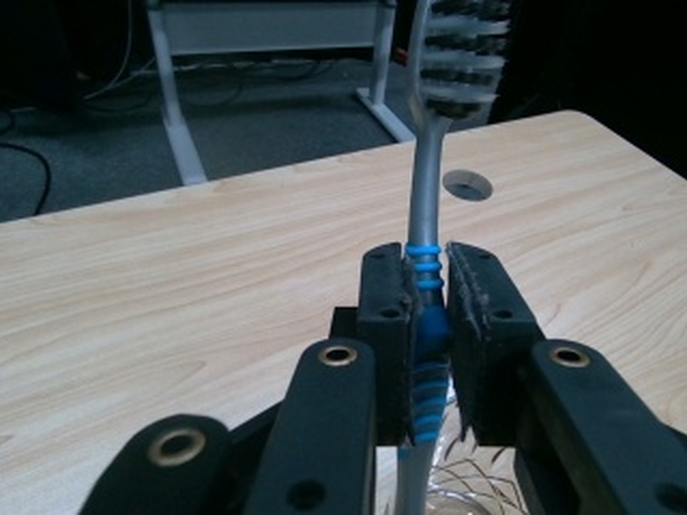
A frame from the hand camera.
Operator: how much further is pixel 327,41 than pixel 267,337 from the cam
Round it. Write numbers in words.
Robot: one hundred forty centimetres
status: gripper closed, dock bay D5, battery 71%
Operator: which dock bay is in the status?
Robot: D5
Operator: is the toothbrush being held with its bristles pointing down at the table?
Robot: no, the bristle end is up
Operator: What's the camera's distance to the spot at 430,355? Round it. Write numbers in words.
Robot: nine centimetres
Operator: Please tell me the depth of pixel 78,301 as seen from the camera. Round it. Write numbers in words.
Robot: thirty-two centimetres
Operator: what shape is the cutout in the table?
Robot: The cutout in the table is round.
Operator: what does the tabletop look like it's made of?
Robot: wood or wood-look laminate
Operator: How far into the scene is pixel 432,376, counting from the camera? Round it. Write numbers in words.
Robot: ten centimetres
